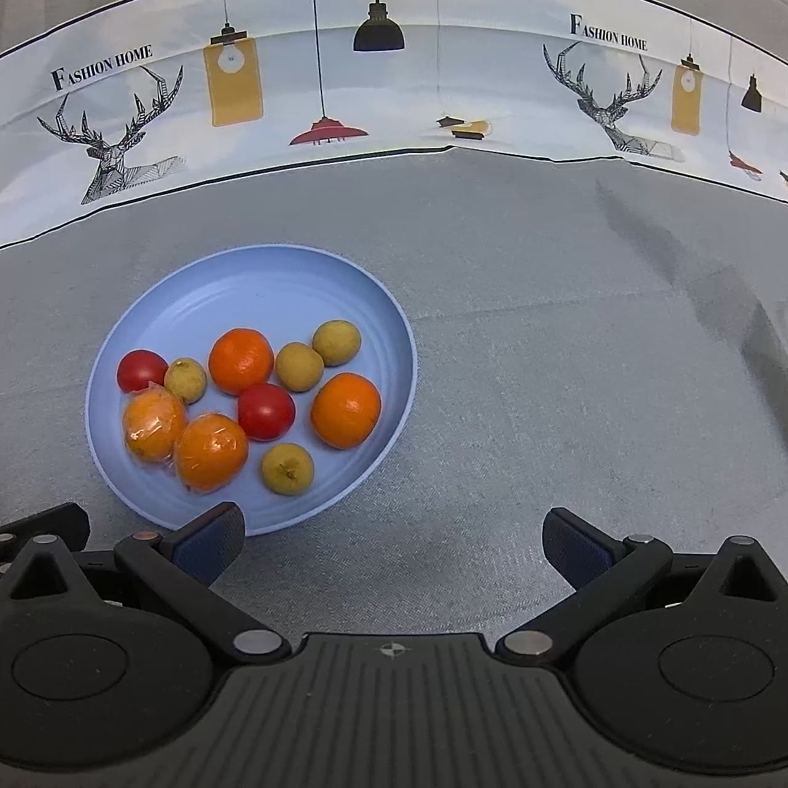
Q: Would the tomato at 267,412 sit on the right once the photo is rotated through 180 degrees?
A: yes
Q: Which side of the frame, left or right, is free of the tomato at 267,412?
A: right
